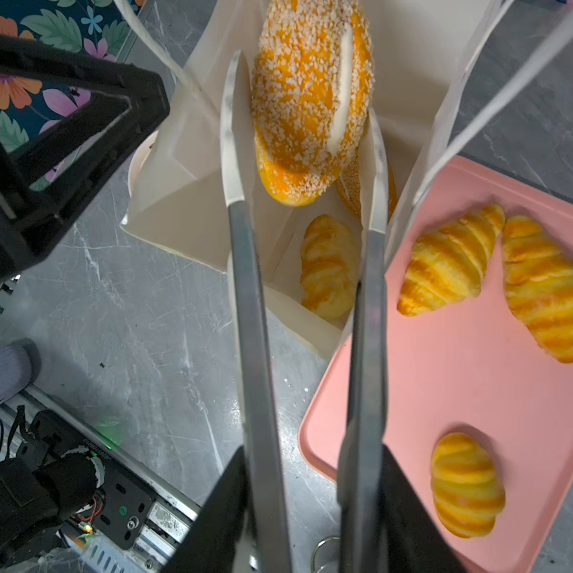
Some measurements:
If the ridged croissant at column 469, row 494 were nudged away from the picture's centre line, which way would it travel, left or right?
right

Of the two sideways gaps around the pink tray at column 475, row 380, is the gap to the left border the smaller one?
no

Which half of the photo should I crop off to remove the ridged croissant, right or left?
right

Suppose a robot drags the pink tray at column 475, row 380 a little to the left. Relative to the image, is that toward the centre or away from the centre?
toward the centre

